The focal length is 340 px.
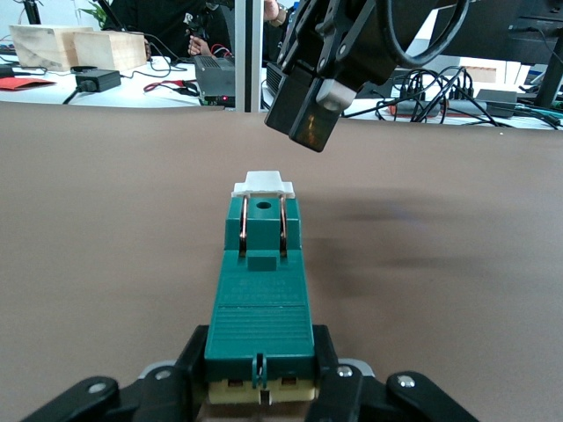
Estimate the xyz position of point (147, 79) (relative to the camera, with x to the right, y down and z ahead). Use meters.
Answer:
(-0.329, -0.325, 0.813)

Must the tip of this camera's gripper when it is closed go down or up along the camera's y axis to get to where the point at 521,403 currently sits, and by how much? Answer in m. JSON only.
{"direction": "down", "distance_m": 0.020}

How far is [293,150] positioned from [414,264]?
0.758 feet

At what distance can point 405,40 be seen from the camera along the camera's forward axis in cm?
16.4

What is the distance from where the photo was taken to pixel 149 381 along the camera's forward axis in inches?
4.40

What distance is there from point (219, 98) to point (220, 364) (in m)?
0.576

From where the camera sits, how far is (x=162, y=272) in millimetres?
208

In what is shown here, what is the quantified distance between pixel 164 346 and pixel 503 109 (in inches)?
32.00

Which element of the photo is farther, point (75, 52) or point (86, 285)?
point (75, 52)

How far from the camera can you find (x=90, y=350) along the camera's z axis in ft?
0.517

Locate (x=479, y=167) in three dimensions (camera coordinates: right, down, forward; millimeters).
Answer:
(237, -58, 411)

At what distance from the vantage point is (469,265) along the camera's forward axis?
23.5cm

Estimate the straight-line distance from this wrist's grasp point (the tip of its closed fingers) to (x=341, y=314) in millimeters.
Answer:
49

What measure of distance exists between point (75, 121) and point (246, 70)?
253 mm

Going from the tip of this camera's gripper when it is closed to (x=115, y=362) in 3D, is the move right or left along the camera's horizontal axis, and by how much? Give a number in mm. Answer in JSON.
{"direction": "left", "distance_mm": 66}

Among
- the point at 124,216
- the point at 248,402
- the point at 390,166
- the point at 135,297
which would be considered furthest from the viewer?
the point at 390,166

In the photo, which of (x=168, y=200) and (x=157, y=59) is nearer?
(x=168, y=200)

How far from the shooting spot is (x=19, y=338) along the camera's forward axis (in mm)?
161

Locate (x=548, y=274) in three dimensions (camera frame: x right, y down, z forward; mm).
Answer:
(181, 41, 231)

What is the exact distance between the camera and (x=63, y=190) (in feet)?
0.962

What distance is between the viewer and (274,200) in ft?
0.642

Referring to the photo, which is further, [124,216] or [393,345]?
[124,216]

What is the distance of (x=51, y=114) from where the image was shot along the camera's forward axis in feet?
1.613

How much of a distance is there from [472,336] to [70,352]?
200 millimetres

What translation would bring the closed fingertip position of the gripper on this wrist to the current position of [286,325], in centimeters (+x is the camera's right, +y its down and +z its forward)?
(1.1, -1.9, -3.1)

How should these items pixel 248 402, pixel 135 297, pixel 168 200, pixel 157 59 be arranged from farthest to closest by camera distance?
1. pixel 157 59
2. pixel 168 200
3. pixel 135 297
4. pixel 248 402

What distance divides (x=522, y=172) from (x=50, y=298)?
1.571ft
